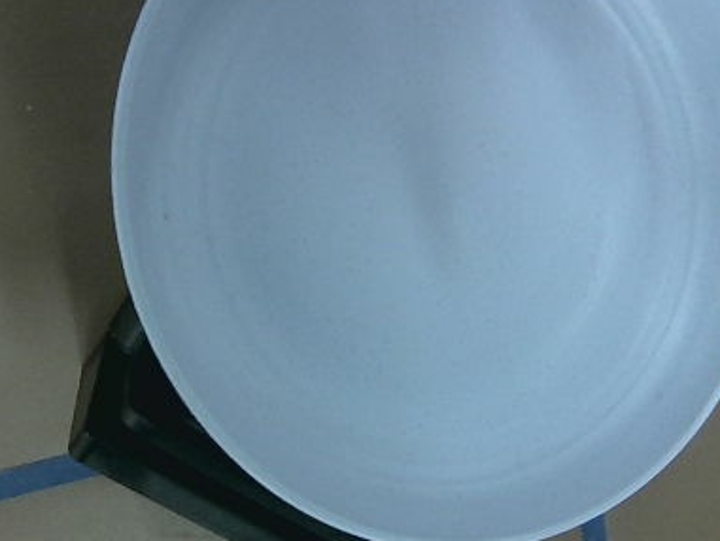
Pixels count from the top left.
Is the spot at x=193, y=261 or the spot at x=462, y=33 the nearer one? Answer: the spot at x=193, y=261
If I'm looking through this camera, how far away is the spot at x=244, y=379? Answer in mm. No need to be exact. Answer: about 237 millimetres
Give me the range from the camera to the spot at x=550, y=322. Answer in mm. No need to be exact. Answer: about 284 millimetres
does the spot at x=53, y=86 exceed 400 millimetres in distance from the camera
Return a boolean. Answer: false
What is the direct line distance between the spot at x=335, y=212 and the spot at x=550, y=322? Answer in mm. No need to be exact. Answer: about 80 millimetres
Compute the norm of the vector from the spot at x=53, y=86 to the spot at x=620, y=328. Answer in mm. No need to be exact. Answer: about 191 millimetres
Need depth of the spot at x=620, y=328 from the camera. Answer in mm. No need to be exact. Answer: about 287 millimetres
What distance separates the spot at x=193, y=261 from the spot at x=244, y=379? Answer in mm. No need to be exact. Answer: about 35 millimetres
